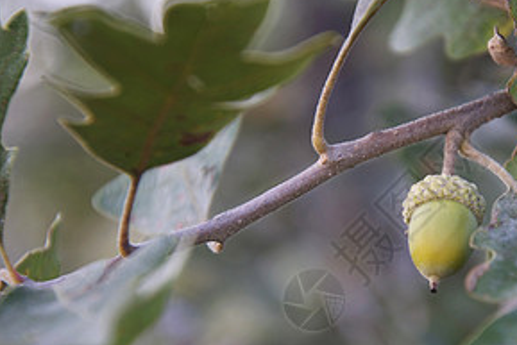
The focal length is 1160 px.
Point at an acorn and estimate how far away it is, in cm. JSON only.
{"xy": [440, 224], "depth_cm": 21.5}
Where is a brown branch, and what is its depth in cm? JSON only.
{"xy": [349, 159], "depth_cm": 21.4}
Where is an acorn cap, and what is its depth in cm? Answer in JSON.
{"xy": [444, 192], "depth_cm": 22.0}
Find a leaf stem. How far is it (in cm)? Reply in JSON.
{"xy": [126, 218], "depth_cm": 21.6}
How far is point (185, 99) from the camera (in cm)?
19.7
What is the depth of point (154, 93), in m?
0.20
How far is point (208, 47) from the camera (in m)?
0.19
